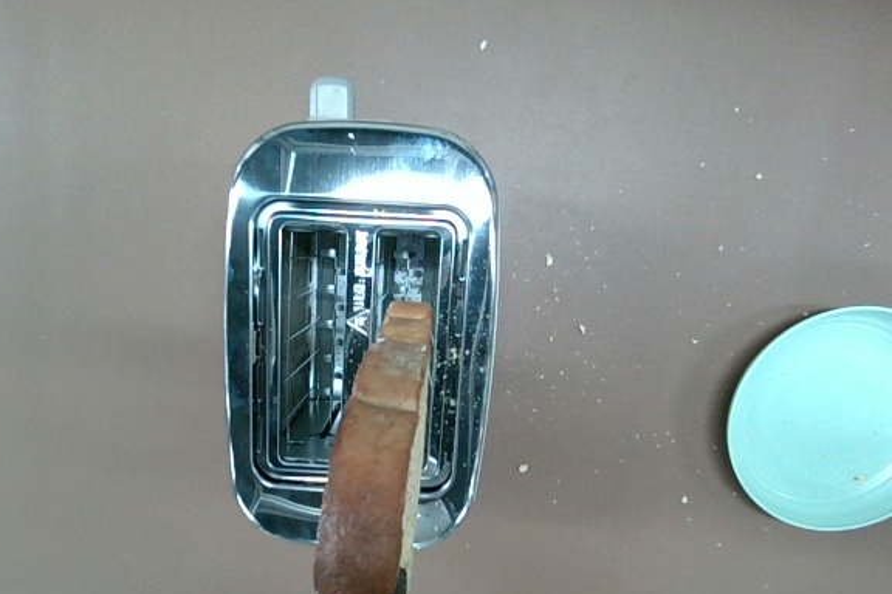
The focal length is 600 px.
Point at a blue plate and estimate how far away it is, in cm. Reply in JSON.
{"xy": [810, 407], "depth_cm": 52.1}
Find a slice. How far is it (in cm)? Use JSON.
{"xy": [367, 523], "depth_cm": 12.8}
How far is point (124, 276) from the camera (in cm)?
51.4
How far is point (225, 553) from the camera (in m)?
0.566
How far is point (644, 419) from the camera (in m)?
0.531
